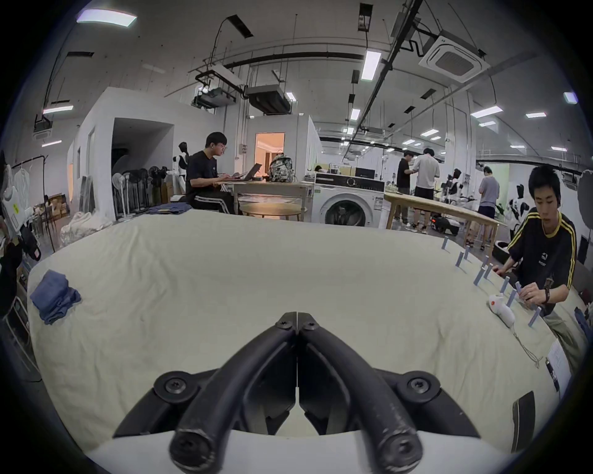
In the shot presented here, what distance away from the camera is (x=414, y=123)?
18.006 ft

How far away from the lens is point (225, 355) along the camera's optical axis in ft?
0.732

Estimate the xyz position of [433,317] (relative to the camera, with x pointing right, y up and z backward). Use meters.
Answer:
(0.315, -0.183, -0.294)

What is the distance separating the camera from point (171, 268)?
413 millimetres

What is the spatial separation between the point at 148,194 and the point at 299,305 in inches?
209.20

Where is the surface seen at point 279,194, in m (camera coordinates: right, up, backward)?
(-0.159, 0.407, -1.637)

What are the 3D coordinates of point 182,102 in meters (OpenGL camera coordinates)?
(-3.348, 3.979, -3.437)

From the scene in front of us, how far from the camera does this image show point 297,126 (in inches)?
218.77

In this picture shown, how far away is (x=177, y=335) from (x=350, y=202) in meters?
1.422

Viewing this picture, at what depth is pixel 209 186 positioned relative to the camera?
161.6 centimetres

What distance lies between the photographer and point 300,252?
59.5cm

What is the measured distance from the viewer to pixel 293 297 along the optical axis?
0.373 m

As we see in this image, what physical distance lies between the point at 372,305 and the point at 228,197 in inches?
64.71

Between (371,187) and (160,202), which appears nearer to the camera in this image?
(371,187)

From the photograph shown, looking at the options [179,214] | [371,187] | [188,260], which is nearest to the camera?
[188,260]

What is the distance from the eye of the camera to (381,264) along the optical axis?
0.536 metres

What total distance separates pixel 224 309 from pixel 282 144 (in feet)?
22.432

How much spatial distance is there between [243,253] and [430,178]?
142.24 inches

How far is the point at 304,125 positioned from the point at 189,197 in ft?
18.092

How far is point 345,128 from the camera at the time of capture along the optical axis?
644.5 centimetres

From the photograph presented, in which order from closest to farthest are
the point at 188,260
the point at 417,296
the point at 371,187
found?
the point at 417,296, the point at 188,260, the point at 371,187

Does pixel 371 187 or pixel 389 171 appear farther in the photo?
pixel 389 171
